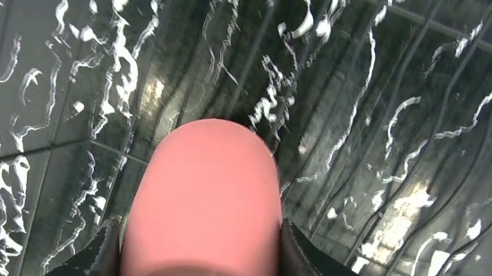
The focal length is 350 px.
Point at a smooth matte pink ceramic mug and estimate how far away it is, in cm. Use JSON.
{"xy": [199, 260], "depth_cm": 10.3}
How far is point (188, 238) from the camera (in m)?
0.109
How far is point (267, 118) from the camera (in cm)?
22.6
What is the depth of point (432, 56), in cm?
20.3
